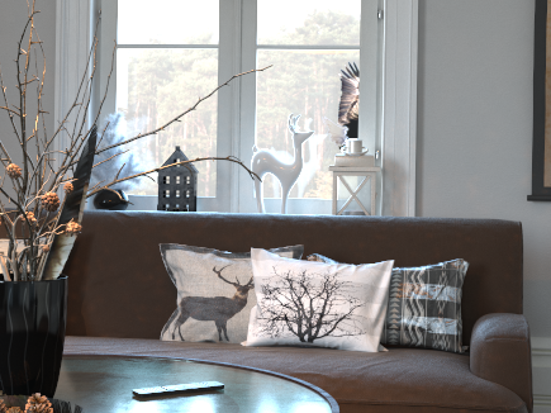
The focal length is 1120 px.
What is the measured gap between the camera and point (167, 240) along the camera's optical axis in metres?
3.84

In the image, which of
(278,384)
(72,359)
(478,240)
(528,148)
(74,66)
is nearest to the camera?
(278,384)

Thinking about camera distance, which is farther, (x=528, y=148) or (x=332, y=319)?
(x=528, y=148)

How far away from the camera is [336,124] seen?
4392 millimetres

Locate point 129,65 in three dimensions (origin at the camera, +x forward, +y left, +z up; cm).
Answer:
(453, 58, 57)

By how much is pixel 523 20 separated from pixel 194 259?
1601mm

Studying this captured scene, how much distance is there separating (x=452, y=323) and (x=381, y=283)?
261mm

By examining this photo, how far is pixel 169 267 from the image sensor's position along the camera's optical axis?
3.67m

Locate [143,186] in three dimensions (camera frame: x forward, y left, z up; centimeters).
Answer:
(454, 52, 8)

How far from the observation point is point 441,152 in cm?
428

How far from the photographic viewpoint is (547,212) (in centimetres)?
422

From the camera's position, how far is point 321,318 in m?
3.41

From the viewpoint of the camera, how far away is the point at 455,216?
428 cm

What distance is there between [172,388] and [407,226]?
1411mm

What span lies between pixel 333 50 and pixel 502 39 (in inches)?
25.8

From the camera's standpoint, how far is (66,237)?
7.66 feet

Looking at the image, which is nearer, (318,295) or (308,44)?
(318,295)

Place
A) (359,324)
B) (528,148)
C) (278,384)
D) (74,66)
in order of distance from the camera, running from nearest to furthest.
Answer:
(278,384)
(359,324)
(528,148)
(74,66)

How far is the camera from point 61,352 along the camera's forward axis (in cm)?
238

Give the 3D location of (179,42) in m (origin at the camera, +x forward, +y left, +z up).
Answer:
(4.49, 0.38, 0.65)

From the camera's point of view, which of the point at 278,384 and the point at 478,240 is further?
the point at 478,240

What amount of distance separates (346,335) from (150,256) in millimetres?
807

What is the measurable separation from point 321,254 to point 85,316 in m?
0.82
